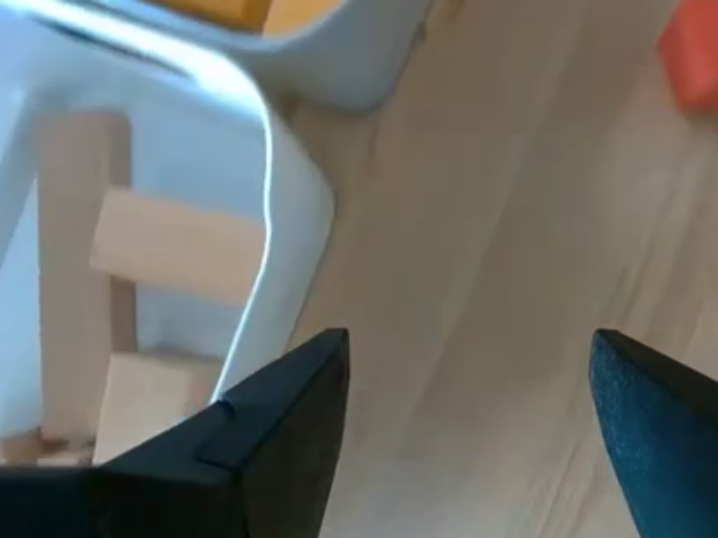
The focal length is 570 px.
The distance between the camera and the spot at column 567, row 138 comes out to 200 mm.
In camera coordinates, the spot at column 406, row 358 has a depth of 210 mm.
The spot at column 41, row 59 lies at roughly 216 mm from the camera.
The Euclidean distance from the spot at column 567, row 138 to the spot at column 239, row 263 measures 123 mm.
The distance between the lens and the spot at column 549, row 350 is 197 mm.
